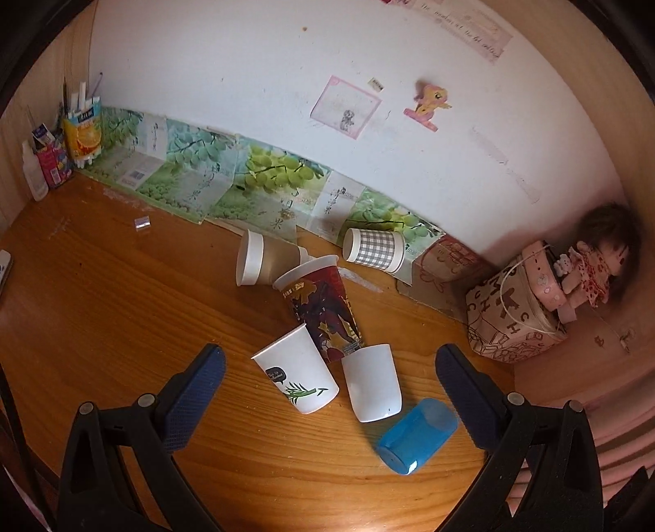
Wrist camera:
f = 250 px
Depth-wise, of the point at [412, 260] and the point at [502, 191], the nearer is the point at [502, 191].
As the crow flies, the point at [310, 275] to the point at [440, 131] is 0.253 meters.
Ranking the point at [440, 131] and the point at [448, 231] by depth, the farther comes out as the point at [448, 231].
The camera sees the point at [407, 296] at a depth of 0.422 meters.
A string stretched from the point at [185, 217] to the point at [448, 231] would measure 0.432 meters.
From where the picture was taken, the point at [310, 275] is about 0.278 meters away.
